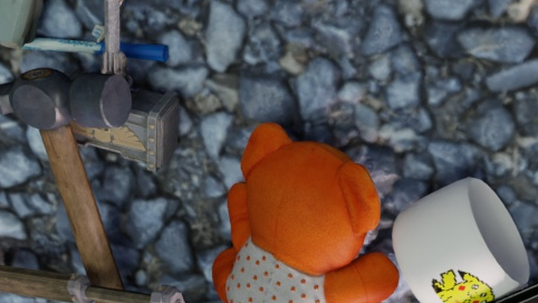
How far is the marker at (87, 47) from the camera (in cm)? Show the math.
Opposite edges: (24, 45), (169, 53)
Real size parallel to the image plane ≈ 11.6 cm
Apparent size = √((169 − 24)² + (53 − 45)²) = 145 px
Focal length ≈ 1020 px
Distance from the camera = focal length × real size ÷ apparent size = 1020 × 11.6 ÷ 145 = 81.6 cm
